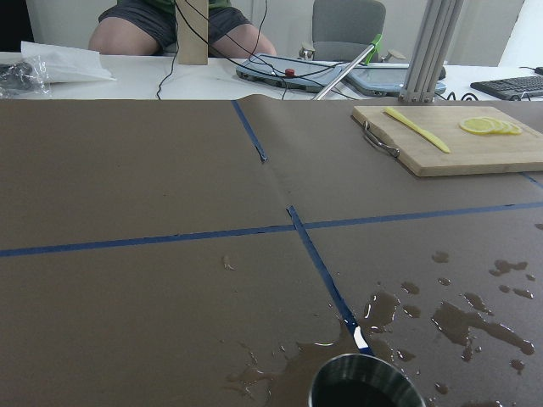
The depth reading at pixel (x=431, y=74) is 80 cm.
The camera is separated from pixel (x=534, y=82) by 147 cm.
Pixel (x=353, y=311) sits 35 cm from the camera.
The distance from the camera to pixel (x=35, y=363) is 28 cm.
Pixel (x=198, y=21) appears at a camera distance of 120 cm.
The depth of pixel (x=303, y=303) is 35 cm.
